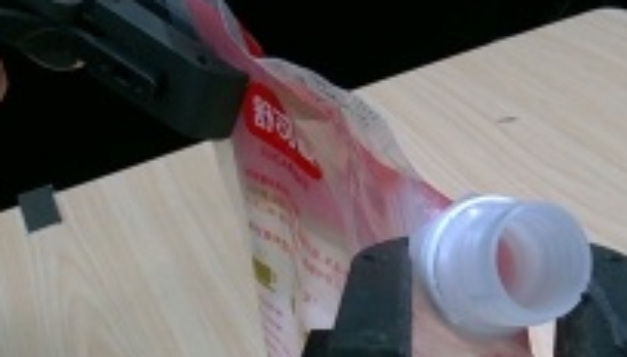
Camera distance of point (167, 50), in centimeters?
17.2 centimeters

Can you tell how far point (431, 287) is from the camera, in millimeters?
89 millimeters

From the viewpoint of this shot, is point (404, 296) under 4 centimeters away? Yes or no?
no

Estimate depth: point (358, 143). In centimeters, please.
14.7 centimeters

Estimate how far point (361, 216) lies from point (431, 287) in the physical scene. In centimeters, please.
6.4 centimeters

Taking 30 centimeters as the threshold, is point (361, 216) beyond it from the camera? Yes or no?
no

